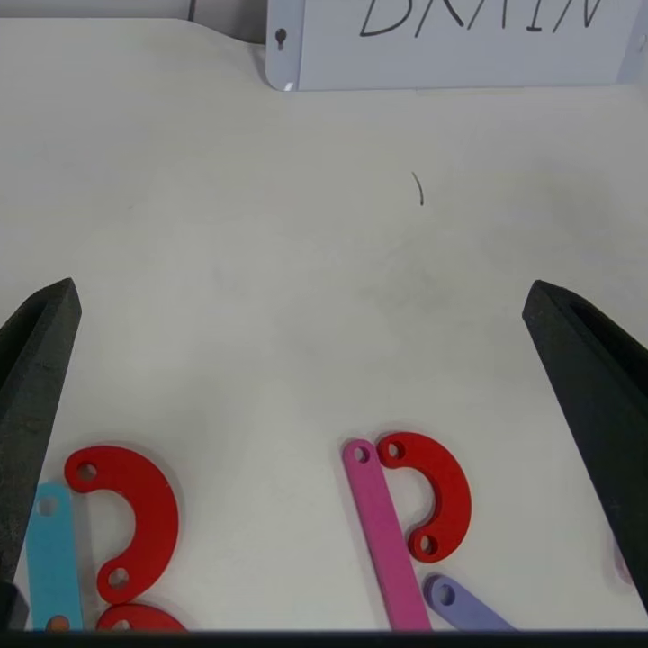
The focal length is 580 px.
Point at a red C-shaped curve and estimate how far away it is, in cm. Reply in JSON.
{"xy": [105, 466], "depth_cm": 27.5}
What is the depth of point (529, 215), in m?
0.414
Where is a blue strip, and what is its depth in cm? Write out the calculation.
Pixel: (49, 541)
Edges: (43, 484), (56, 615)
Span in the image = sqrt((56 - 43)^2 + (615 - 484)^2) = 132 px
True span ≈ 5.5 cm
Depth = focal length * true span / span in the image = 580 * 5.5 / 132 = 24.2 cm
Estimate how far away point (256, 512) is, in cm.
29.1
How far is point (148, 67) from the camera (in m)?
0.388
